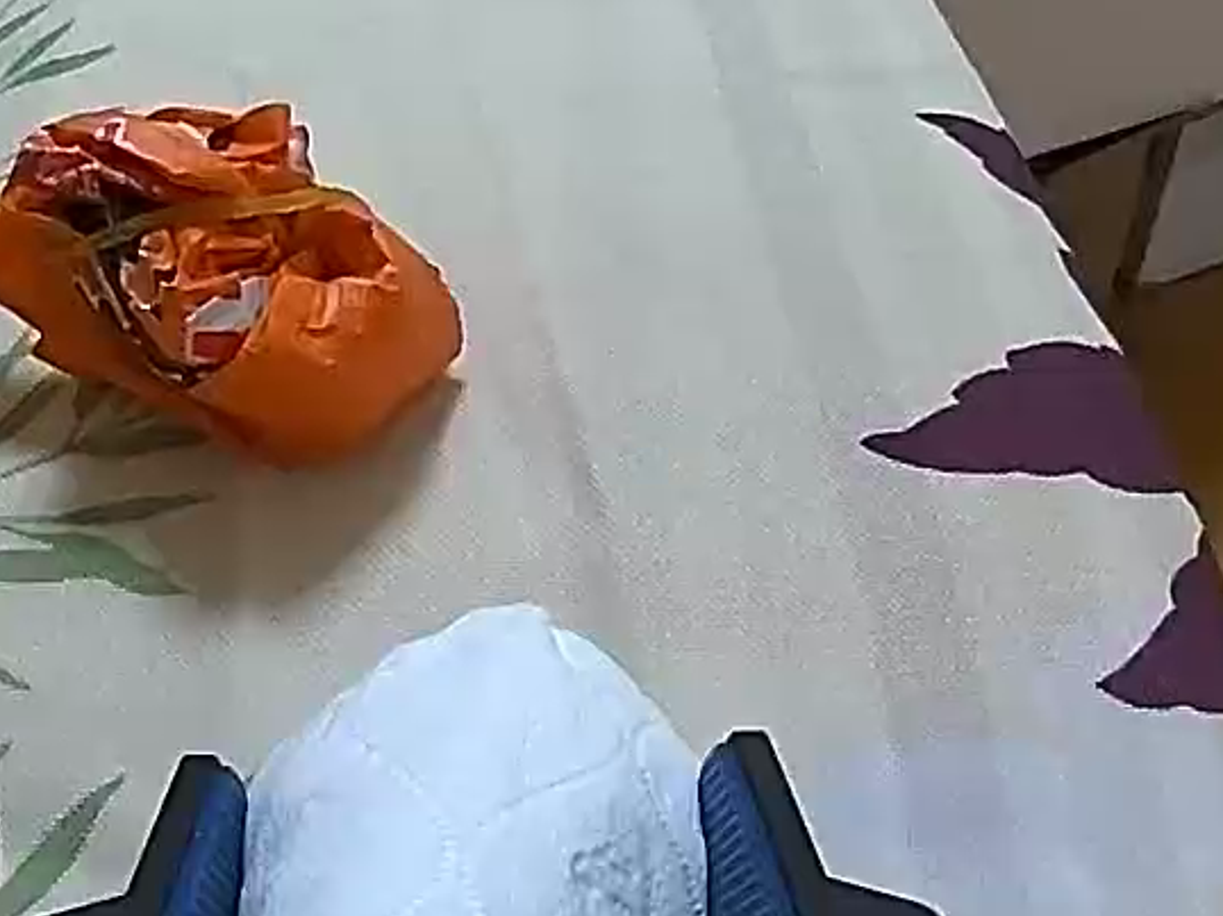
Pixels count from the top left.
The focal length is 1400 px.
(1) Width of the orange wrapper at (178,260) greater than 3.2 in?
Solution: no
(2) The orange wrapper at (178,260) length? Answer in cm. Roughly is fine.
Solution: 5
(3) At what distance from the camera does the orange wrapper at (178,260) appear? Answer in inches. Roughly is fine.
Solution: 6
